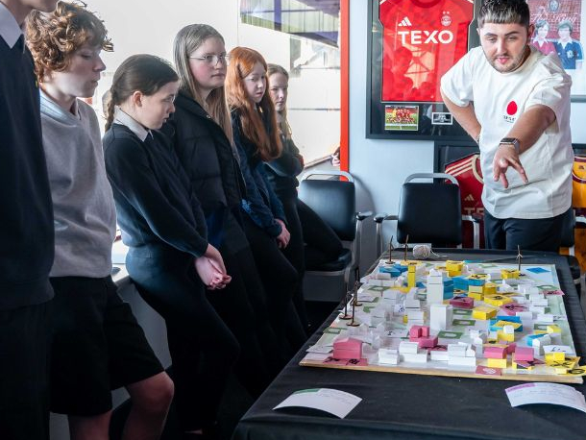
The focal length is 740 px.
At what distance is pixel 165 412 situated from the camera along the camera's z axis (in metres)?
2.17

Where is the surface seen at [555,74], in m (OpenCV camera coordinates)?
(1.03, -0.57, 2.80)

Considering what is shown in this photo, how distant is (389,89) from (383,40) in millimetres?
293

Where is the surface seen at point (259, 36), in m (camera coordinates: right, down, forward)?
(-0.20, -1.18, 4.88)

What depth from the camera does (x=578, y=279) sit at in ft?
12.0

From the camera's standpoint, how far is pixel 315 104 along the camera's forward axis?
17.3ft

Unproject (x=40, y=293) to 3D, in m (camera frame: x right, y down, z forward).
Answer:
(-0.52, 0.16, 1.62)

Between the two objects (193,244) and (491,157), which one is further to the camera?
(491,157)

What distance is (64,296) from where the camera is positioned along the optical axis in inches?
73.7

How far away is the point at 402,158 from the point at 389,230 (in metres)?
0.47

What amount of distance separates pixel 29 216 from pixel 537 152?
6.48 ft

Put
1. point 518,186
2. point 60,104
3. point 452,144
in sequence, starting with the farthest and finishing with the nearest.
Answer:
point 452,144, point 518,186, point 60,104

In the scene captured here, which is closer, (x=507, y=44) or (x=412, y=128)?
(x=507, y=44)

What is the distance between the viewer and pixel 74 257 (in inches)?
74.5

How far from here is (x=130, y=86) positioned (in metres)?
2.34

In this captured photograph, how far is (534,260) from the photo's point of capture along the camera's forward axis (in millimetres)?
2586

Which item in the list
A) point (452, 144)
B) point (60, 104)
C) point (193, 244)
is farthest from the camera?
point (452, 144)

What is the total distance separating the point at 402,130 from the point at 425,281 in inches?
99.0

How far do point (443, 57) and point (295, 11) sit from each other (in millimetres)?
1302

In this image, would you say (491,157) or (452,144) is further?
(452,144)

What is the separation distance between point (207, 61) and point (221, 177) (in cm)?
42

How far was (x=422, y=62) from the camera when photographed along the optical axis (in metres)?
4.40

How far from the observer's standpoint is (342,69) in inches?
181
